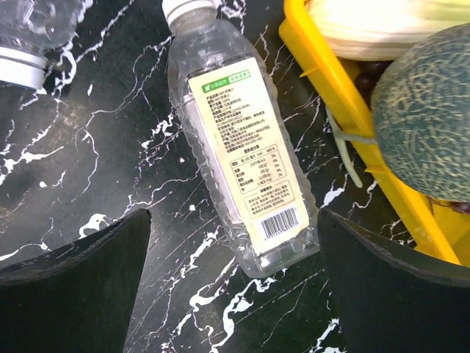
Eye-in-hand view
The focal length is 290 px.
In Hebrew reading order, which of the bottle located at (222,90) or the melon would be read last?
the bottle
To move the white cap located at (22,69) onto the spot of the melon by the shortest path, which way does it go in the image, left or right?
right
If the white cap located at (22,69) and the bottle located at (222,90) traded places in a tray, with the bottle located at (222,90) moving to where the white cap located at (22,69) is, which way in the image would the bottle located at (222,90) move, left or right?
left
